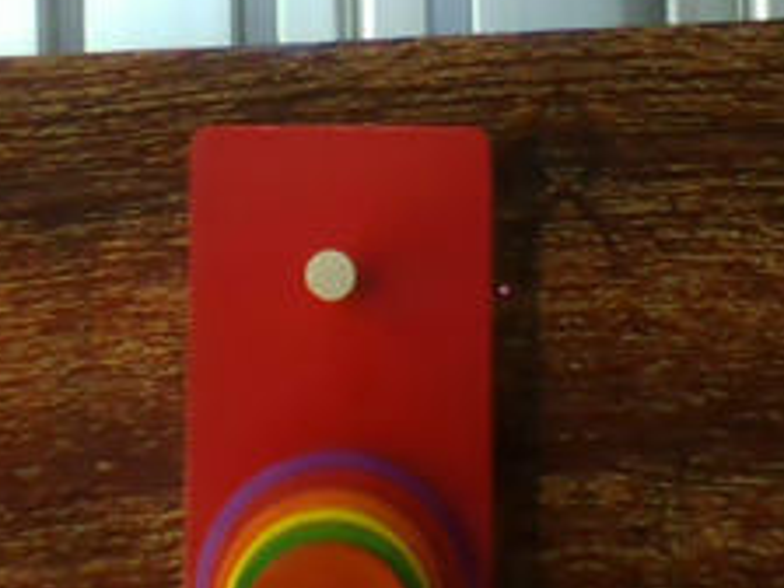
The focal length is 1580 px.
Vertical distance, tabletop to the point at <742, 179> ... 0 millimetres
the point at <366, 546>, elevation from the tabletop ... 47 millimetres
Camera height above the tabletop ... 318 millimetres
